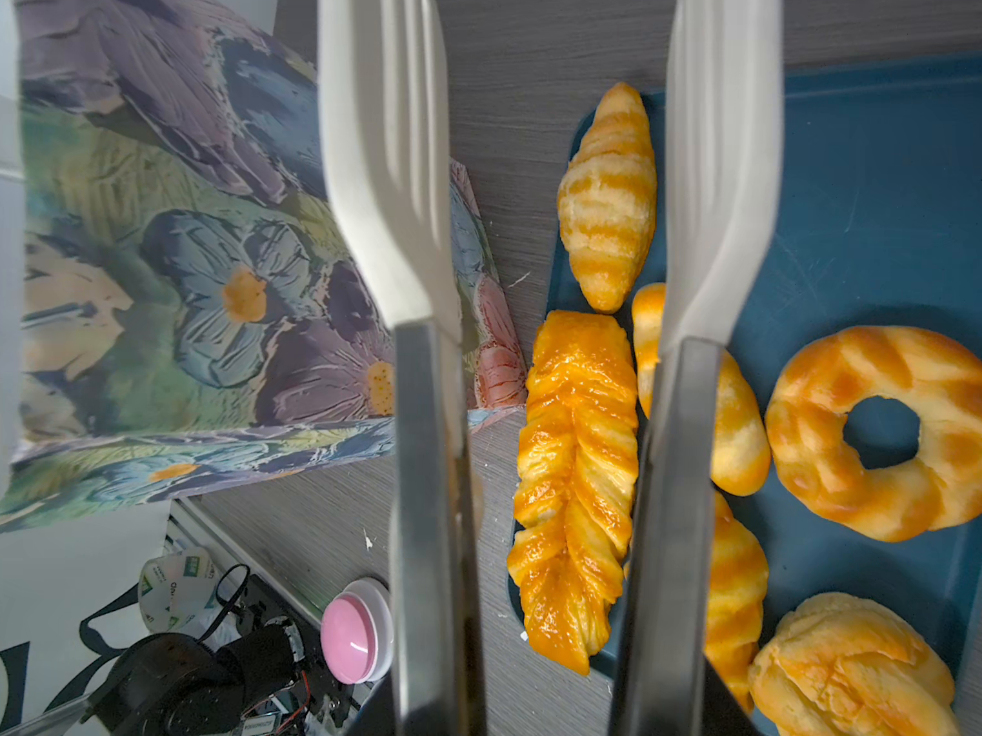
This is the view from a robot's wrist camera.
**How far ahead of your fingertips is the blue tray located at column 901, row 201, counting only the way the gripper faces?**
Around 18.7 cm forward.

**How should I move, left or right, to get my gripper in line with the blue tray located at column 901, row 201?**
Right.

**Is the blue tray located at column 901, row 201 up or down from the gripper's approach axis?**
Go up.

